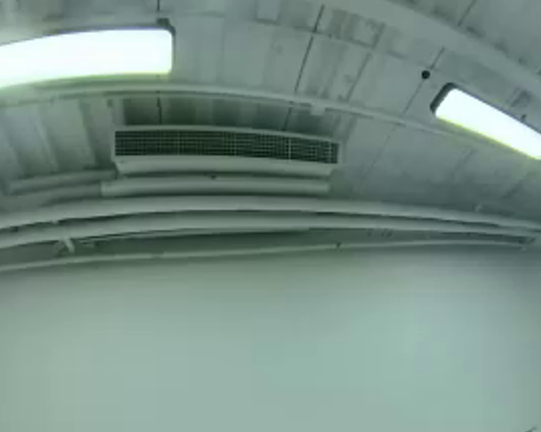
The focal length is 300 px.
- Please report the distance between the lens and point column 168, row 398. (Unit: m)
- 1.61 meters.
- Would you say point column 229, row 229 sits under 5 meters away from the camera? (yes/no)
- Yes.
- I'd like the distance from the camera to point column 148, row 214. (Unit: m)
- 2.02 meters.
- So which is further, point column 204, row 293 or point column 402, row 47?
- Point column 204, row 293.
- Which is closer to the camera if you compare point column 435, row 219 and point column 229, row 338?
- Point column 229, row 338.
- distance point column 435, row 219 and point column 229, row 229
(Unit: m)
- 1.74 meters.
